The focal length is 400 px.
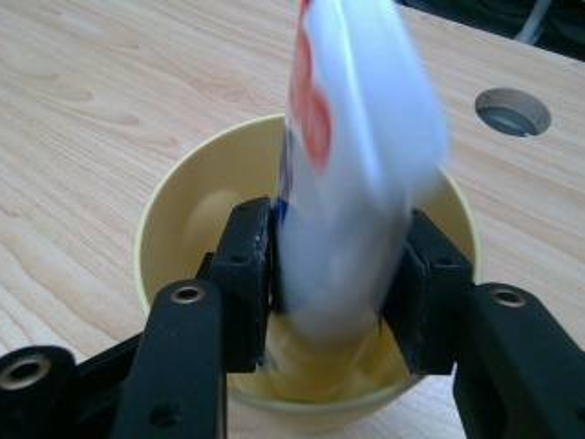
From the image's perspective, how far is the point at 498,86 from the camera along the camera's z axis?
0.284 m

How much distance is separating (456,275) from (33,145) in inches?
11.07

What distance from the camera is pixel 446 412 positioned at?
0.166 m

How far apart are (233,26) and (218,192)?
25.7cm

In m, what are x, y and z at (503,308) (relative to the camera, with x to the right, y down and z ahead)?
(0.035, 0.015, 0.066)

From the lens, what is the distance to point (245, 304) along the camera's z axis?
76 millimetres

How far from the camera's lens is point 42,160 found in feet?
0.829

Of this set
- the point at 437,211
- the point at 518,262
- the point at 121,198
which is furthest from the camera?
the point at 121,198

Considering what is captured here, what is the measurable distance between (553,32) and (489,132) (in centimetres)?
155.3

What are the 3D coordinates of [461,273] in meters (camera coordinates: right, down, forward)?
(0.031, 0.010, 0.073)

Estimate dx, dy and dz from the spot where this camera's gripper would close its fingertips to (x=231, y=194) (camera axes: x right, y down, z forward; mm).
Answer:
(-27, -14, 10)

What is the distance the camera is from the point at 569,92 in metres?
0.280

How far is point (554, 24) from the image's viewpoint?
144.9 cm

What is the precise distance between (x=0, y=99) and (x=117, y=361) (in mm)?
309

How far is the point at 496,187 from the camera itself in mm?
233

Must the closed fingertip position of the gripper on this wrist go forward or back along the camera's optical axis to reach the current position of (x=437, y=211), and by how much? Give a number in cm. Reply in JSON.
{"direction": "back", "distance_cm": 1.7}

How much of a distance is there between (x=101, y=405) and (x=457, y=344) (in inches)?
2.48

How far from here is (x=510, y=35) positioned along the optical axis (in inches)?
54.70

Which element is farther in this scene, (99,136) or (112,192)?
(99,136)

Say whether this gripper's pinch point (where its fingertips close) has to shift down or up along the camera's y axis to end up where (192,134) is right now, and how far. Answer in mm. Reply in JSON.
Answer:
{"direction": "up", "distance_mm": 63}

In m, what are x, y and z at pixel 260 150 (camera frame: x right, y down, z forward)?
(-0.010, -0.021, 0.120)

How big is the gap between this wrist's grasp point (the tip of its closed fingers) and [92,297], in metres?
0.143

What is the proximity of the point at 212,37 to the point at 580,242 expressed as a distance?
0.297 meters

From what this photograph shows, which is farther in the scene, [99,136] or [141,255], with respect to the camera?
[99,136]

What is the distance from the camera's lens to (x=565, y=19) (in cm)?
146.7

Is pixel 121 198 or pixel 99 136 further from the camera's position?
pixel 99 136

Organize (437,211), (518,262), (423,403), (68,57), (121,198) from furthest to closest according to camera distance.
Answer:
(68,57) > (121,198) > (518,262) > (423,403) > (437,211)
